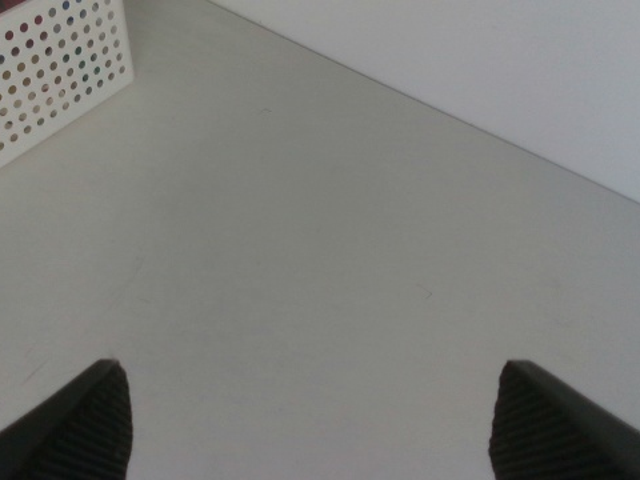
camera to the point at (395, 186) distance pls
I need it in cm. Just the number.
58.9
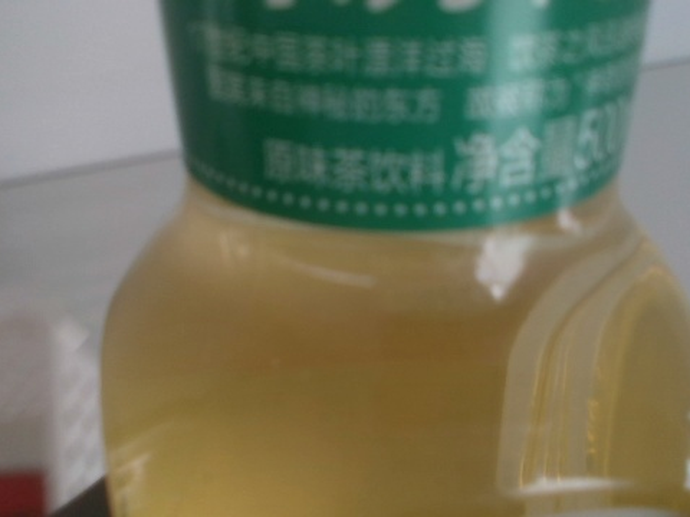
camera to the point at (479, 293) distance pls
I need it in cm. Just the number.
36.1
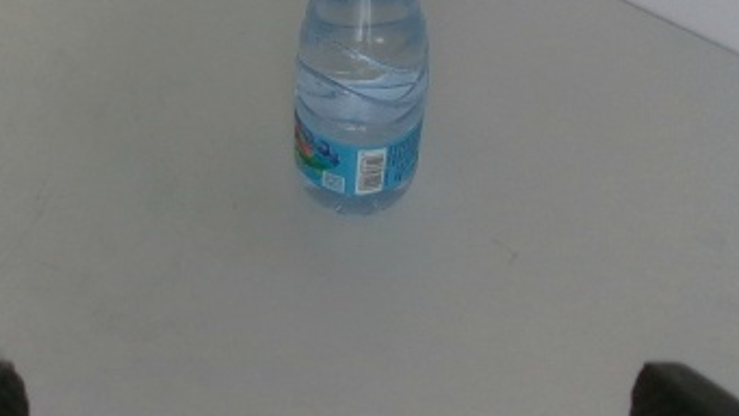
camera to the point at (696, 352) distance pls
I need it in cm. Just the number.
48.5
